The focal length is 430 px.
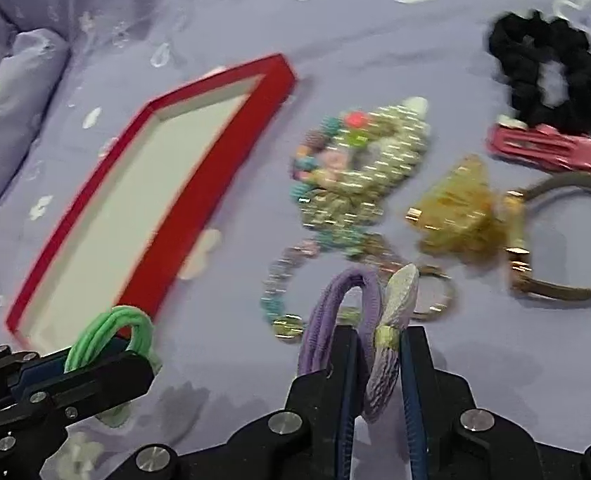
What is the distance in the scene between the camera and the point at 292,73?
334mm

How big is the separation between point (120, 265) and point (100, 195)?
137 mm

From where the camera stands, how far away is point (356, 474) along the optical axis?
0.133 meters

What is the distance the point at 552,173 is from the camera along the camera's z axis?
0.168 meters

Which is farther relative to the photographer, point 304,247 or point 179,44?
point 179,44

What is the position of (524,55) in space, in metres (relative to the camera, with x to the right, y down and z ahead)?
(0.117, -0.098, 0.189)

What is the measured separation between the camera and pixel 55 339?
0.321 m

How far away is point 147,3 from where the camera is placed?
21.61 inches

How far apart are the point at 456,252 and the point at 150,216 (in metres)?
0.249

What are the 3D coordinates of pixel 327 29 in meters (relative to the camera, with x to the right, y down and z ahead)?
(0.022, -0.183, 0.348)

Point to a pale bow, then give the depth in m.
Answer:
(397,305), 0.126 m

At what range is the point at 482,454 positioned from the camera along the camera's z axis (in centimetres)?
6.9

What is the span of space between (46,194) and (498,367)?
580 mm

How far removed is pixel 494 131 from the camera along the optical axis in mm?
187

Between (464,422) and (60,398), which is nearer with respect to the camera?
(464,422)

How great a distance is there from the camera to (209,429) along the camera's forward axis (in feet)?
0.583

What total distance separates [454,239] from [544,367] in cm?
6.3

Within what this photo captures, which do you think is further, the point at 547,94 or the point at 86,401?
the point at 547,94
